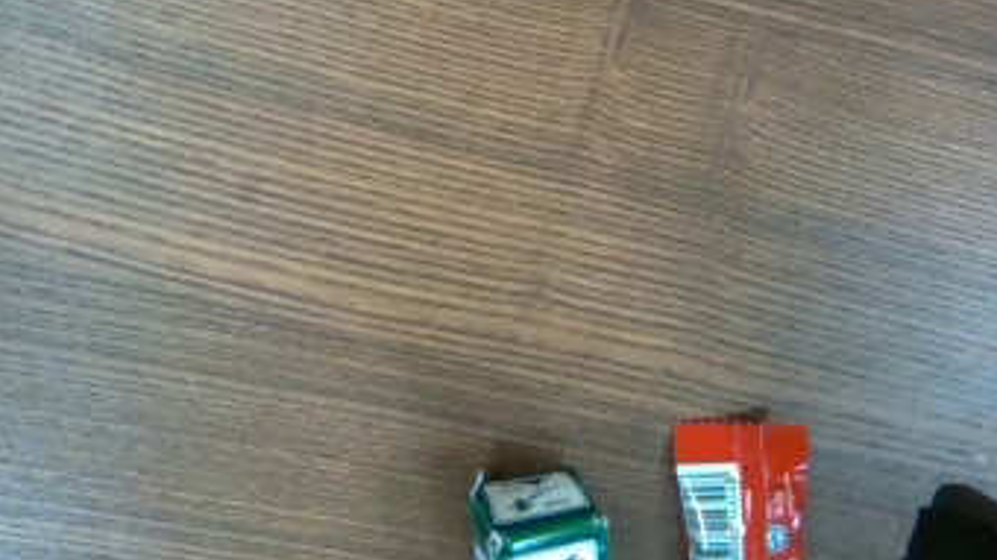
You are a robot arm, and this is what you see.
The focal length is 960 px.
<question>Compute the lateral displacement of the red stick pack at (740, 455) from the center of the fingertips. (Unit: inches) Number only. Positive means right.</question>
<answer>+3.0</answer>
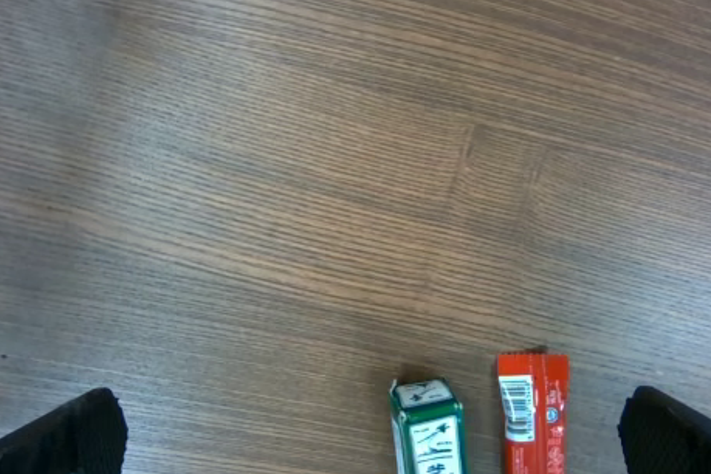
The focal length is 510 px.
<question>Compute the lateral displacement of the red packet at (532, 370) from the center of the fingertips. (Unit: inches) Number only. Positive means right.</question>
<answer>+3.0</answer>
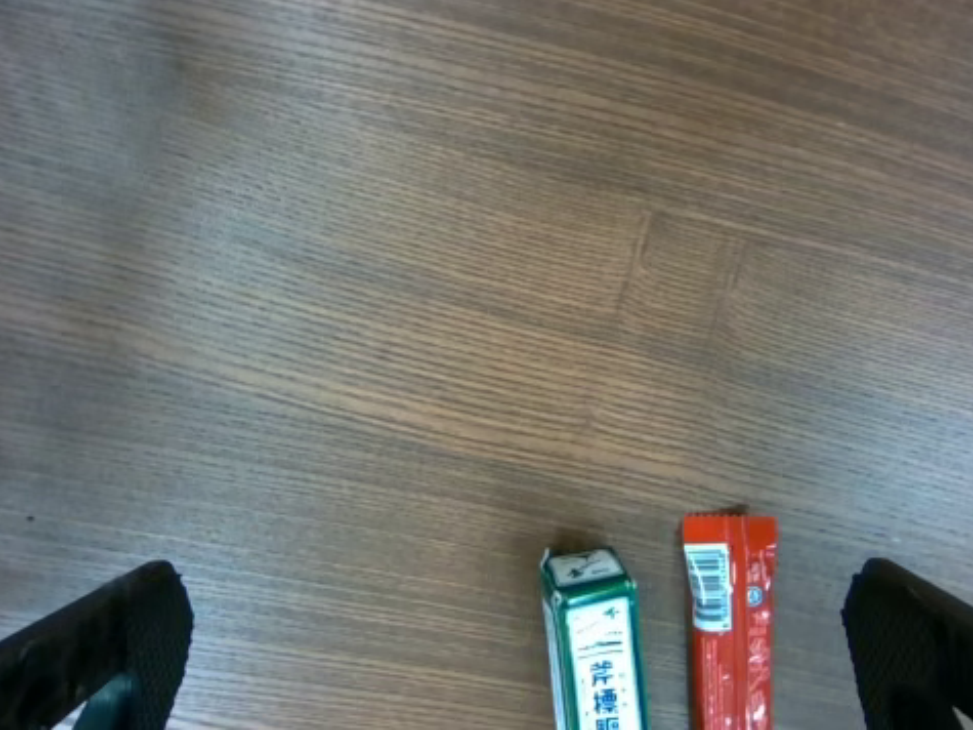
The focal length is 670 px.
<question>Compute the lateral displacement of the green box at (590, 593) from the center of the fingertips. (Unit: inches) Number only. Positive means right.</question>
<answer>+0.9</answer>
